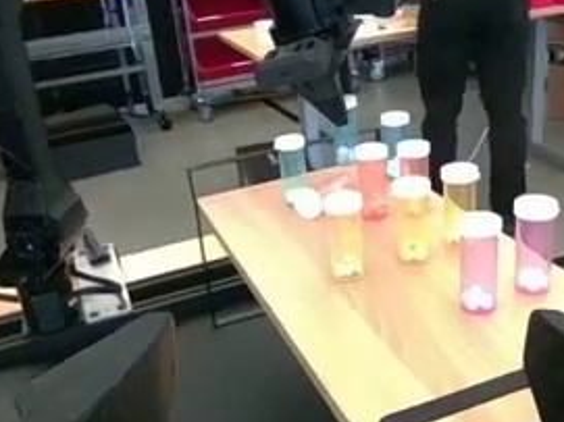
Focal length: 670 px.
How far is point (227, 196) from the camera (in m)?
0.649
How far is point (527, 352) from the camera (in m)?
0.107
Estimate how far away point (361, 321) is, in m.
0.430
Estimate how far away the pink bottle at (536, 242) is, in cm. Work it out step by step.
True size ≈ 6.6 cm
Edges: (536, 194), (536, 294)
Size in the image = 294 - 194 = 100 px
Depth = focal length * true size / size in the image = 670 * 6.6 / 100 = 44.2 cm
